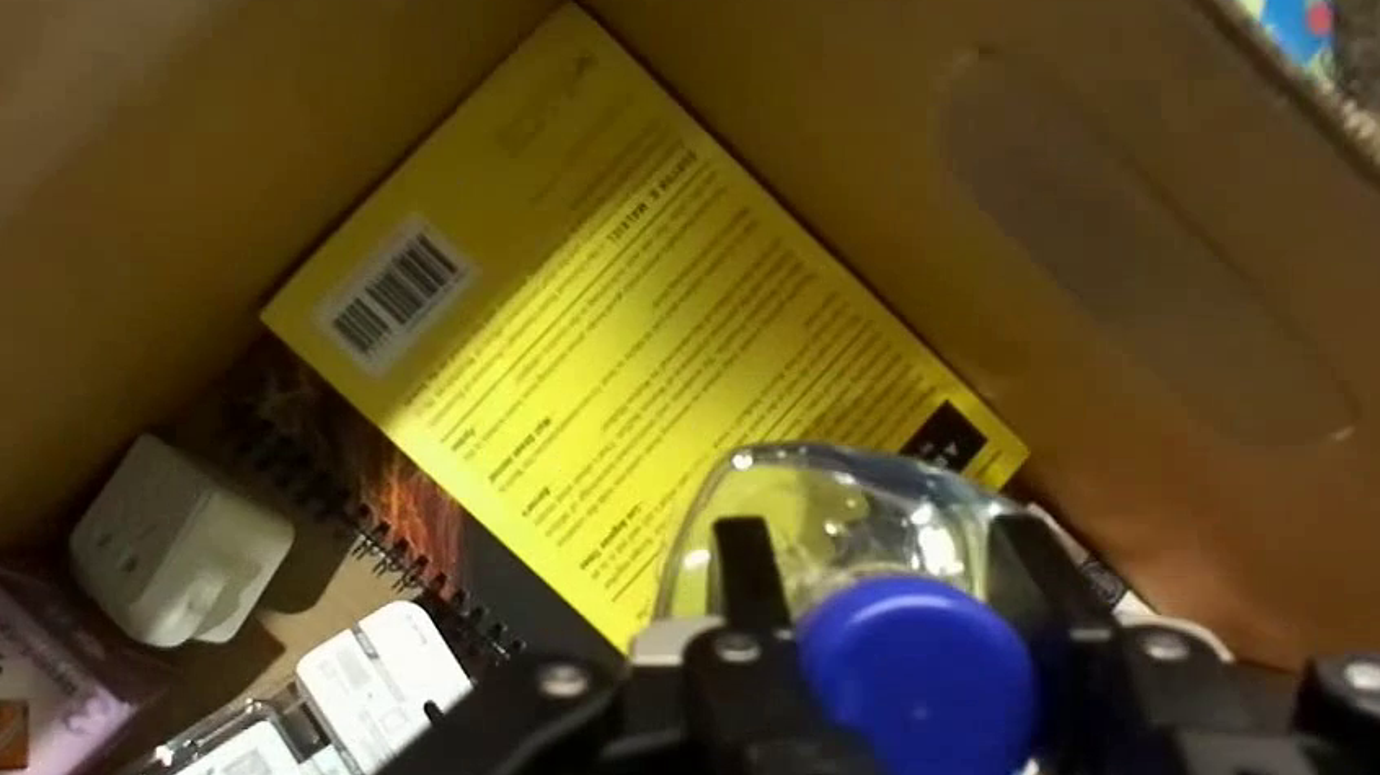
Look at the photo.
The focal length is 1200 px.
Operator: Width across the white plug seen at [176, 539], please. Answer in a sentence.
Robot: That'd be about 5.6 cm.
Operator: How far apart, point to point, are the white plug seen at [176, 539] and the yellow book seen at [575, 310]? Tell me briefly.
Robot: Somewhere around 13.4 cm.
